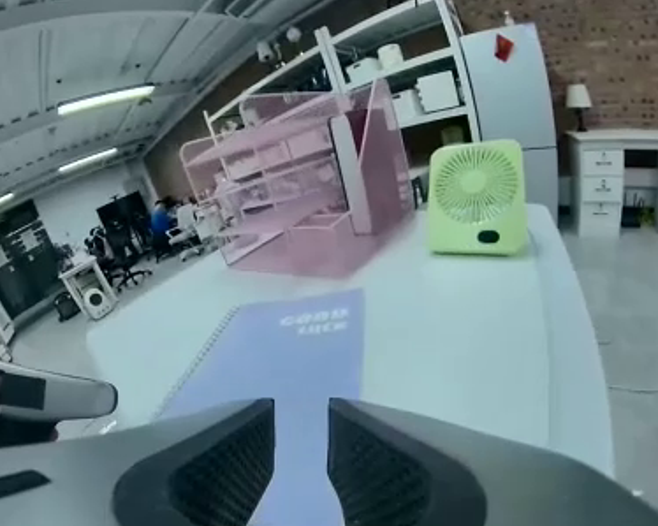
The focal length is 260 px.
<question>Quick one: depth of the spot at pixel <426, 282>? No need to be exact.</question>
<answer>Somewhere near 12in.</answer>
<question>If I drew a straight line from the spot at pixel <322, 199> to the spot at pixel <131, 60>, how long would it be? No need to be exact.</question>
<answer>148in or so.</answer>
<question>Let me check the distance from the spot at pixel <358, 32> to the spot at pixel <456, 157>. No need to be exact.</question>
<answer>I get 86in.</answer>
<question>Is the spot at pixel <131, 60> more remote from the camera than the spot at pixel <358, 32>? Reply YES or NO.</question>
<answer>YES.</answer>
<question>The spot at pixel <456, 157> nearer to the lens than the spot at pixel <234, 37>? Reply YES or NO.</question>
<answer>YES.</answer>
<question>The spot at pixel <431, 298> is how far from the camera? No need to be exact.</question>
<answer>Maybe 11in.</answer>
